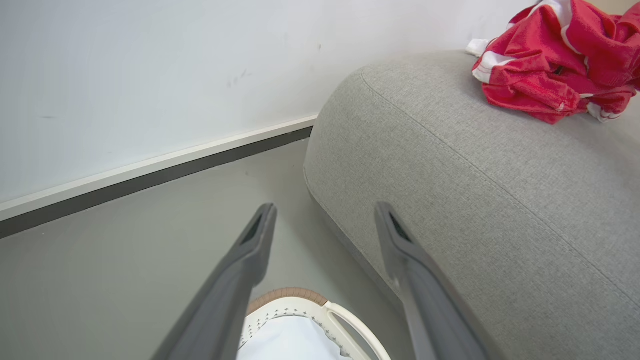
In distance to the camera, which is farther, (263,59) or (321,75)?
(321,75)

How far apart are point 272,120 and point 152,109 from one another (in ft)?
0.889

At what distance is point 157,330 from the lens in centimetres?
36.6

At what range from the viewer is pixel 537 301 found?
22.9cm

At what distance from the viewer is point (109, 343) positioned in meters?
0.340

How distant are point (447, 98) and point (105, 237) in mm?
605

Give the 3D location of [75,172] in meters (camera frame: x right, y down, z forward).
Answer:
(-0.429, -0.032, 0.408)

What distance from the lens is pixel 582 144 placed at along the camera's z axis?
276 mm

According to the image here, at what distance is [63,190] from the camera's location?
403mm

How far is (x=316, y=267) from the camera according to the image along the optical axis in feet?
1.628

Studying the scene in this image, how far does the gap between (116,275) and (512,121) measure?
63.2cm

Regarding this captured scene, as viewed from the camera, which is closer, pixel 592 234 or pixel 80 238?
pixel 592 234

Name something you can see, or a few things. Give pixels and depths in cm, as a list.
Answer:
- white wall (150, 75): 38.2 cm
- basket (287, 295): 30.3 cm

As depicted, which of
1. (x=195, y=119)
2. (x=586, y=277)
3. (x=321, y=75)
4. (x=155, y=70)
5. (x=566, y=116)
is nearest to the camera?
(x=586, y=277)

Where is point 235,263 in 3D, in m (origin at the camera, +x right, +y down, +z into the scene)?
(-0.027, 0.023, 0.076)

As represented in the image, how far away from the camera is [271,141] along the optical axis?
669mm

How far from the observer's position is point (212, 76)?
0.448m

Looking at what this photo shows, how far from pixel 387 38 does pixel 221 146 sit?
1.760 feet
